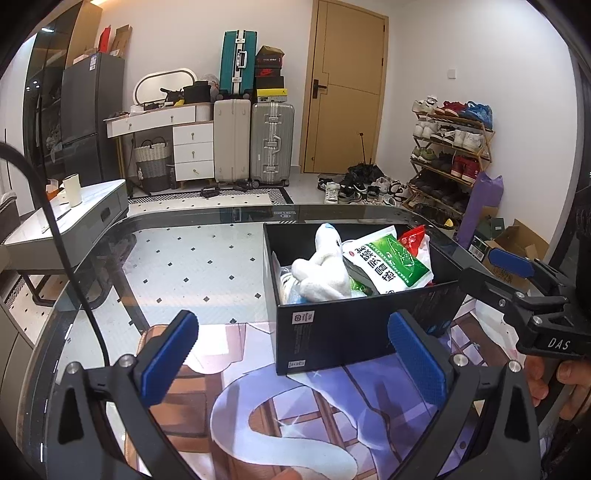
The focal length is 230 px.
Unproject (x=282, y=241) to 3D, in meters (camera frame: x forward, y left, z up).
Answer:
(0.223, 0.012, 0.004)

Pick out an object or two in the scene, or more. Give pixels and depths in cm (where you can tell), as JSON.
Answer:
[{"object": "red-and-white bag", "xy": [416, 238], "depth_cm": 21.3}, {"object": "grey-white side table", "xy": [74, 218]}, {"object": "green-and-white packet", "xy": [388, 262], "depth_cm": 19.1}, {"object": "glass table", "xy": [207, 259]}, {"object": "black box", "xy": [332, 332], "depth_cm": 13.9}, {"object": "printed mat", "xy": [259, 406], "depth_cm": 13.2}]

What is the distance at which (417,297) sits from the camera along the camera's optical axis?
0.463ft

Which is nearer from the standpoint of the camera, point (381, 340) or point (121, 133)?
point (381, 340)

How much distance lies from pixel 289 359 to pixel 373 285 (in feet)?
0.304

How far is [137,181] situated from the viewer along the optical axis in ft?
5.746

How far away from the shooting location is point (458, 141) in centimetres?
109.3

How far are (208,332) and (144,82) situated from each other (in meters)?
2.425

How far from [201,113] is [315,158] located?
130.9 cm

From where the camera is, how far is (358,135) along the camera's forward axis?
227.5 centimetres

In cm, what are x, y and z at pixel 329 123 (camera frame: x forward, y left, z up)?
(215.0, -37.5, 130.3)

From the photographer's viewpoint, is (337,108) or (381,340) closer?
(381,340)

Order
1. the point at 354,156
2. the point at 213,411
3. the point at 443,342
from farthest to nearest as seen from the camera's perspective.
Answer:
1. the point at 354,156
2. the point at 443,342
3. the point at 213,411

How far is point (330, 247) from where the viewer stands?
16.8 centimetres

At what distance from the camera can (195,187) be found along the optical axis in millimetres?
1805

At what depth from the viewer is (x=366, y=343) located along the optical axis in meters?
0.153

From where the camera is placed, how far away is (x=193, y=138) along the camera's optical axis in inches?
61.22

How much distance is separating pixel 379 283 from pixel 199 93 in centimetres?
195.0
